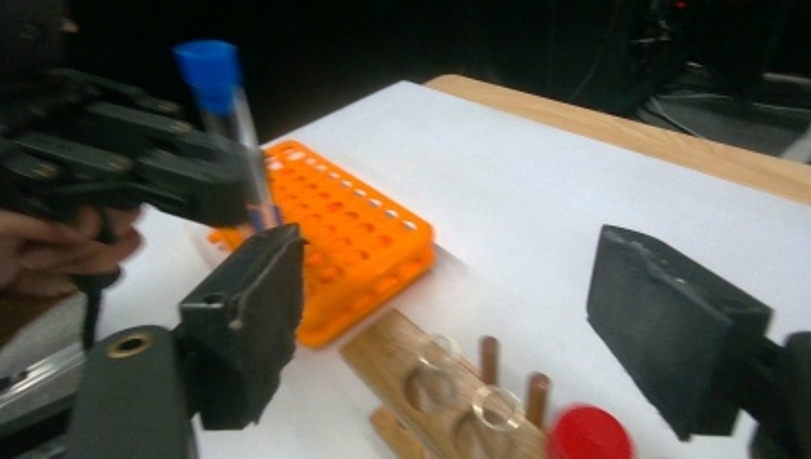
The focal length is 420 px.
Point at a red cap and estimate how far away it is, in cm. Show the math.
Location: (586, 435)
Opposite edges: (549, 432), (626, 432)
Apparent size = 626 − 549 = 77 px
Real size ≈ 2.0 cm
Distance = focal length × real size ÷ apparent size = 420 × 2.0 ÷ 77 = 10.9 cm
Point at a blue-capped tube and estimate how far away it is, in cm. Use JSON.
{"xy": [207, 56], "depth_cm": 13.5}
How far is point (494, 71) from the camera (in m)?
1.631
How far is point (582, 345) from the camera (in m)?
0.270
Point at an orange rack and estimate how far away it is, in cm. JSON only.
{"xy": [370, 241], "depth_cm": 31.1}
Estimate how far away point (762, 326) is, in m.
0.063
